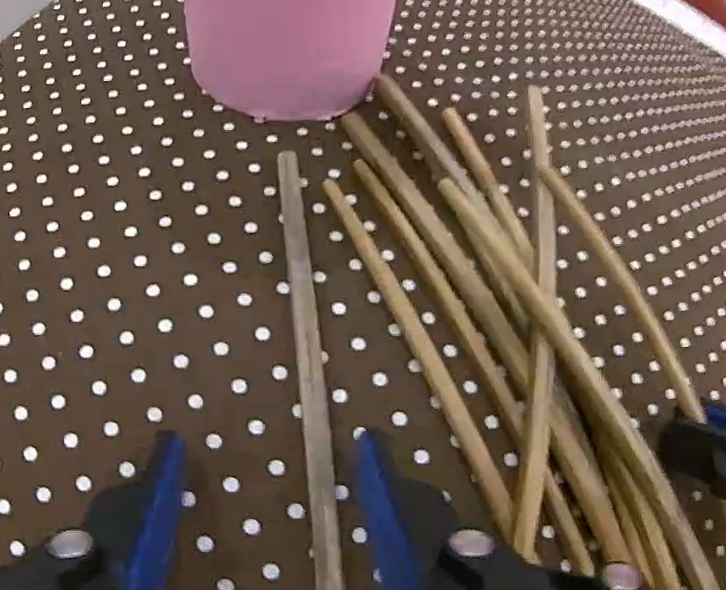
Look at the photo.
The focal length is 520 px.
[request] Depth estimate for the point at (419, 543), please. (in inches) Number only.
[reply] 3.2
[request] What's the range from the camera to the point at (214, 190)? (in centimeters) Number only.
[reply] 16.4
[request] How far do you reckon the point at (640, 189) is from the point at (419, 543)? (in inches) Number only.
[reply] 7.7
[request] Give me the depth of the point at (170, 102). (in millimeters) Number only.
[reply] 183
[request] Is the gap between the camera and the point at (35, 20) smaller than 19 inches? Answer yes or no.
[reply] yes
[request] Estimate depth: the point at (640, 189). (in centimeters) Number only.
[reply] 21.0
